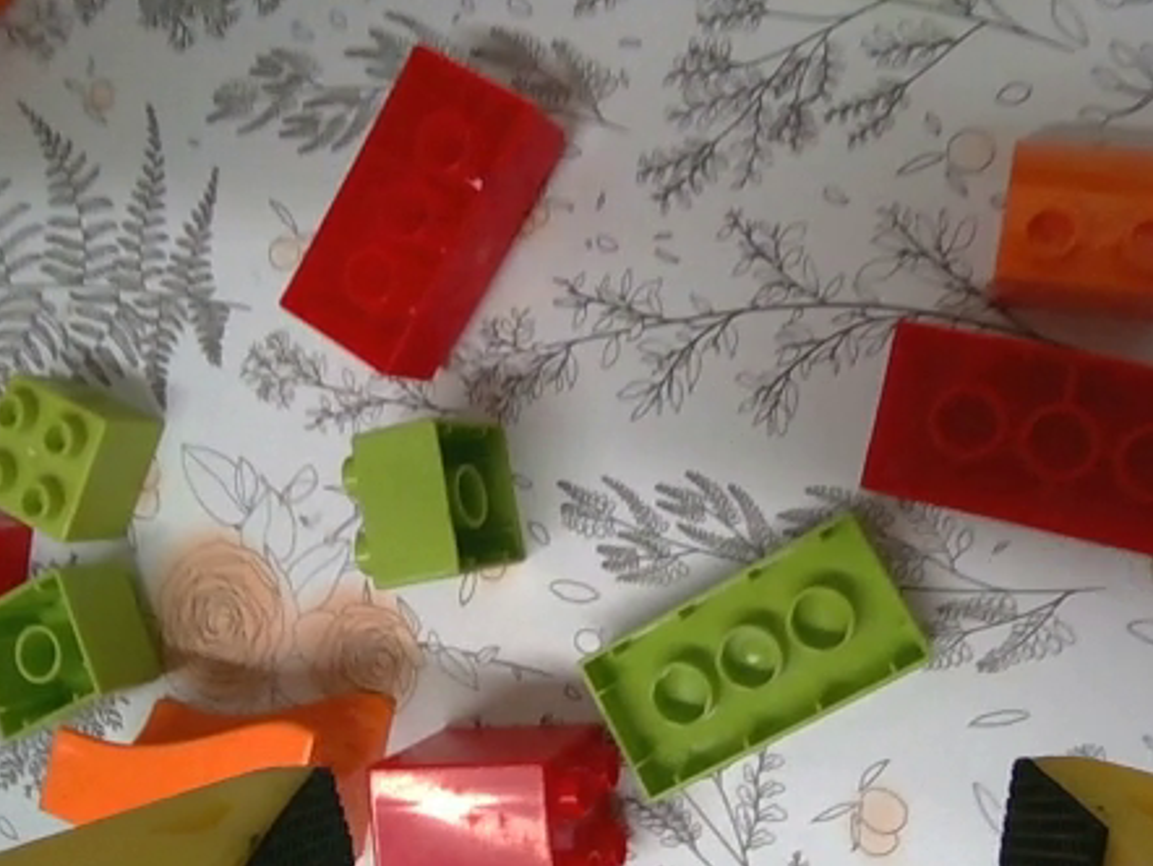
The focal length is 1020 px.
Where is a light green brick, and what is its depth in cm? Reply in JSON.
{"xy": [429, 481], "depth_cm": 19.8}
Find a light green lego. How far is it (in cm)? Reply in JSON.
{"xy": [809, 629], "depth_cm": 19.9}
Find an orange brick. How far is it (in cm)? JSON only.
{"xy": [1102, 233], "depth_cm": 16.9}
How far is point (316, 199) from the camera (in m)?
0.245
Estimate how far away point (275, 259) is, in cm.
24.7
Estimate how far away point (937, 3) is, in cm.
20.6
